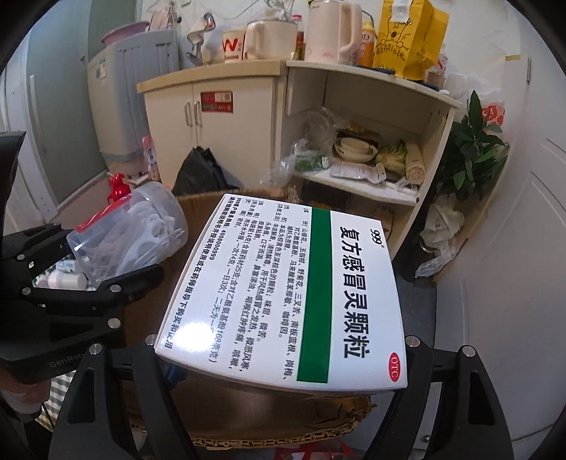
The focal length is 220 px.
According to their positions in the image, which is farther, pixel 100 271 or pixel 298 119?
pixel 298 119

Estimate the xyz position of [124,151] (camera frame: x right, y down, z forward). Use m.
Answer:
(-0.814, -0.442, 0.840)

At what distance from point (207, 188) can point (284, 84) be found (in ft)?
1.378

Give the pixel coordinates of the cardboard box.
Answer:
(269, 414)

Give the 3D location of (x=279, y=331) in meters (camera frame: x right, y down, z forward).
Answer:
(-0.001, 0.027, 0.060)

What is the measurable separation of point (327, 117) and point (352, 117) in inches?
10.37

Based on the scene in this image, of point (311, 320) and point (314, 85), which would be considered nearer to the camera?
point (311, 320)

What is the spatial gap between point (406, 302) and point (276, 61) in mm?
1034

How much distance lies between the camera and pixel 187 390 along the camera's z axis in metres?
0.203

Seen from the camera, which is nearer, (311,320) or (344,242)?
(311,320)

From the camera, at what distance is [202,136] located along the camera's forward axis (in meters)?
0.723

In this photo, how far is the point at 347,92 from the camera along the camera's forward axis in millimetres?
749

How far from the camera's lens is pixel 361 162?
0.729m

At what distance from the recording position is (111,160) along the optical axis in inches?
36.70

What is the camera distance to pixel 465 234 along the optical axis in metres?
0.689

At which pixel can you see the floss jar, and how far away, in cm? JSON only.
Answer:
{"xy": [131, 234], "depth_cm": 11.9}

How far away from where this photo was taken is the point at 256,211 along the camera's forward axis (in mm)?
91

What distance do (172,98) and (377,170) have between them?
0.830m

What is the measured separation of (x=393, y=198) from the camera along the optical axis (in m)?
0.616
